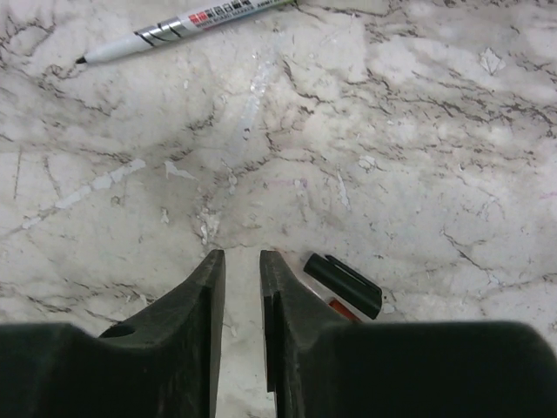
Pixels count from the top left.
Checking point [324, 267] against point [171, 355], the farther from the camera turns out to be point [324, 267].
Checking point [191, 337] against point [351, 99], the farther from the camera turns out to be point [351, 99].
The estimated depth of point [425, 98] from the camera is 17.6 centimetres.
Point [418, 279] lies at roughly 18.7 centimetres from the camera.
